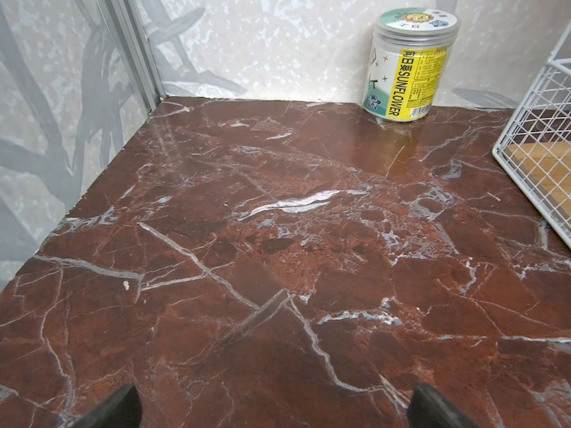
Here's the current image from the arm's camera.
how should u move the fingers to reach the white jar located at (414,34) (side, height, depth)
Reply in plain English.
The TCP reaches the white jar located at (414,34) after a tool-frame translation of 5.5 inches right, 5.4 inches up and 10.4 inches forward.
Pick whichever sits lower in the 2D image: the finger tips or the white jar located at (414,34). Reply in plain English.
In the 2D image, the finger tips appear lower than the white jar located at (414,34).
